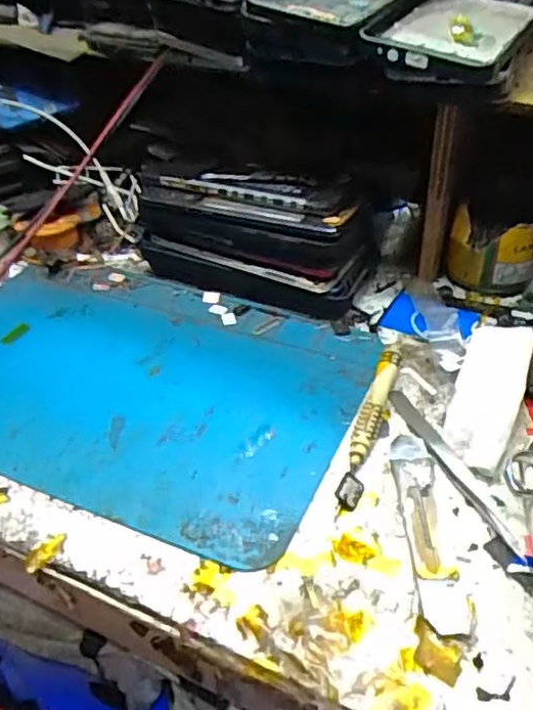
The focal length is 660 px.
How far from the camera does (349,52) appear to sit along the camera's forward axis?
0.374 meters

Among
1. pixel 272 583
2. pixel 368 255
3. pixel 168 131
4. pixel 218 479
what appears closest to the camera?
pixel 272 583

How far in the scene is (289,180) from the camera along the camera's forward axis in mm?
466

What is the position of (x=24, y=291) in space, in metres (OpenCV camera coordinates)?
(-0.192, -0.051, 0.522)

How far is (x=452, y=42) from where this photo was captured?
37.1 centimetres

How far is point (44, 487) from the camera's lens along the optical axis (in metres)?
0.362

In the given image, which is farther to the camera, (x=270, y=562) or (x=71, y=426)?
(x=71, y=426)

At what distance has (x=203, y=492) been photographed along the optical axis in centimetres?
35.1

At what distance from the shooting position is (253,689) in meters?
0.286

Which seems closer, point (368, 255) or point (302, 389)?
point (302, 389)

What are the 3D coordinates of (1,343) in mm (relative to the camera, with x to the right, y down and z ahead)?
(-186, -8, 463)

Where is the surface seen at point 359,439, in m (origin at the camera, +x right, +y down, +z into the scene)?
(0.052, 0.047, 0.366)

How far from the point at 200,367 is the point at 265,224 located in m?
0.106

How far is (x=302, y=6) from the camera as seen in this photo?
14.89 inches

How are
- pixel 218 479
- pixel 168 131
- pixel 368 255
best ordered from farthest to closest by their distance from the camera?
pixel 168 131
pixel 368 255
pixel 218 479

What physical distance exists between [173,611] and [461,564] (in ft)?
0.453

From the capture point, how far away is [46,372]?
441mm

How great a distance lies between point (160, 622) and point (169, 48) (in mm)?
387

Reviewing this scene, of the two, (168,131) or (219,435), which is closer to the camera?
(219,435)

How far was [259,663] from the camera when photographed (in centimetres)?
28.2

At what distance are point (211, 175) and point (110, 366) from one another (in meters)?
0.158

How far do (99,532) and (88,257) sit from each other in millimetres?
278

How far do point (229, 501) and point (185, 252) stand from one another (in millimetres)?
218
